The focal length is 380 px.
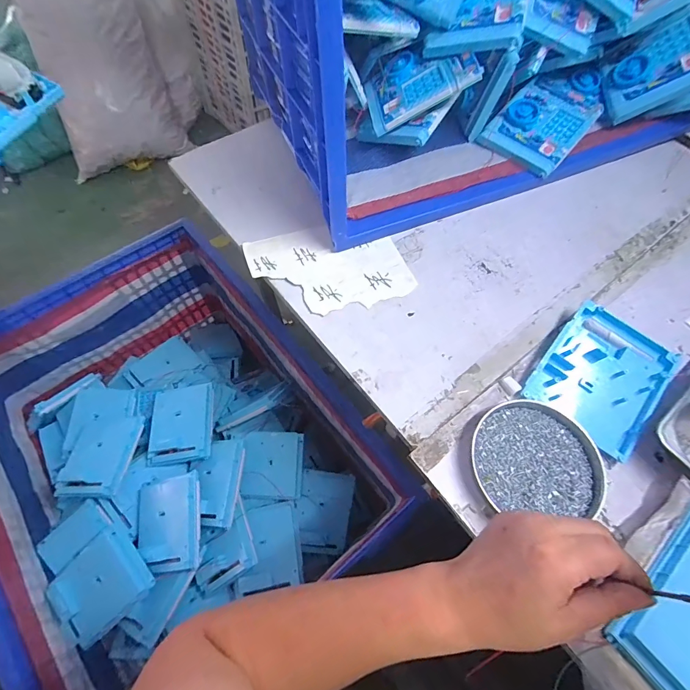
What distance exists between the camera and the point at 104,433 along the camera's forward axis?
0.79 m

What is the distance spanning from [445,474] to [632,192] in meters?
0.56

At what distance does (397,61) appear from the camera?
579 millimetres

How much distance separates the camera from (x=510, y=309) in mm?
511

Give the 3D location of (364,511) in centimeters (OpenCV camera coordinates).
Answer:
(4.9, 42.5, 96.4)

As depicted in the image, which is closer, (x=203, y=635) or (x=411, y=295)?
(x=203, y=635)

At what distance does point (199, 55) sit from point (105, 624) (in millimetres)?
2006

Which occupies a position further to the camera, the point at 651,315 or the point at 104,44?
the point at 104,44

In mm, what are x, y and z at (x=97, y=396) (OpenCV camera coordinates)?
(-571, 119, 871)

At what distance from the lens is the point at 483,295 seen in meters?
0.52

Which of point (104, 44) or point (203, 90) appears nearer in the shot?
point (104, 44)

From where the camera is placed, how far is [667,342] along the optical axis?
0.51m

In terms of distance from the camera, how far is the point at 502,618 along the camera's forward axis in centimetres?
23.8

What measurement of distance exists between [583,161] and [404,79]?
0.36 meters

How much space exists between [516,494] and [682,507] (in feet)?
0.51

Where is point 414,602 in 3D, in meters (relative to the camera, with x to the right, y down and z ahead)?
(0.049, 0.182, 0.266)

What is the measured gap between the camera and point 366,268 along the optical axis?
53.7 cm

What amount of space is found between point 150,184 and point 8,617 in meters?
1.33

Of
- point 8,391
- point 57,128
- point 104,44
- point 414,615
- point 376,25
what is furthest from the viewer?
point 57,128

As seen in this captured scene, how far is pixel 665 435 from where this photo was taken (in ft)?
1.36

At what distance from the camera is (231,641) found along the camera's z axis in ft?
0.90

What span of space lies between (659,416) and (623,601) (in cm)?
29.4

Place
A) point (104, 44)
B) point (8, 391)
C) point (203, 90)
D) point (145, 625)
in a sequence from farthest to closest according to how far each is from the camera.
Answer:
1. point (203, 90)
2. point (104, 44)
3. point (8, 391)
4. point (145, 625)
